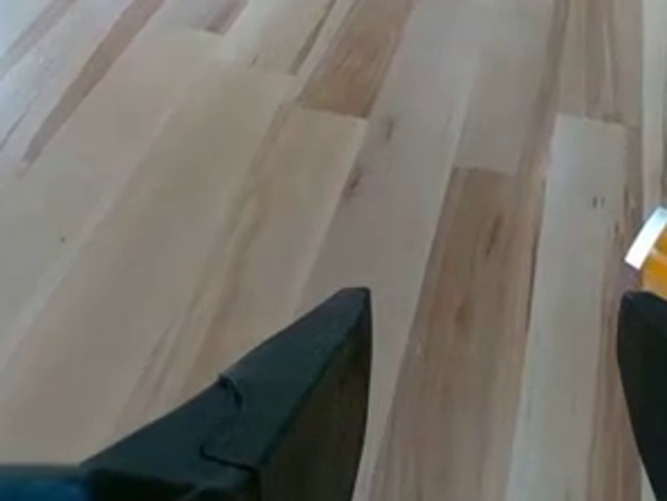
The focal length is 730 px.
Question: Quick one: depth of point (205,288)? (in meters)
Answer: about 0.296 meters

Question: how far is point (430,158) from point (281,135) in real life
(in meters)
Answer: about 0.071 meters

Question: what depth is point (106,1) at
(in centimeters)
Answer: about 41.9 centimeters

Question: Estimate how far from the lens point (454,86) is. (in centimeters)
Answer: about 36.8 centimeters

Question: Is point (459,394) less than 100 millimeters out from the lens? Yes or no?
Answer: no

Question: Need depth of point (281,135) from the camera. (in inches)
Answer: about 13.7 inches

